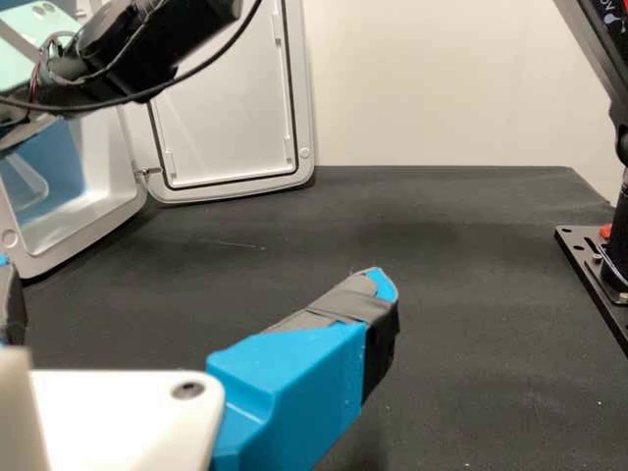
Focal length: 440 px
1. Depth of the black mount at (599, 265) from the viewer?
Estimated at 16.4 inches.
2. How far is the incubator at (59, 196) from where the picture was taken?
Approximately 25.2 inches.
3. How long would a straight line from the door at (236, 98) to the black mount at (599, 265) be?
approx 20.1 inches
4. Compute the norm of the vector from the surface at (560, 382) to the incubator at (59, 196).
25.6 inches or so.
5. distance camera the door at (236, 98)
The depth is 26.1 inches.
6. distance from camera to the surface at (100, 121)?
About 24.8 inches.
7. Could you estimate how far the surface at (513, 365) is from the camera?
12.7 inches or so.
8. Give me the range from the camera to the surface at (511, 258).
I'd say 18.4 inches.
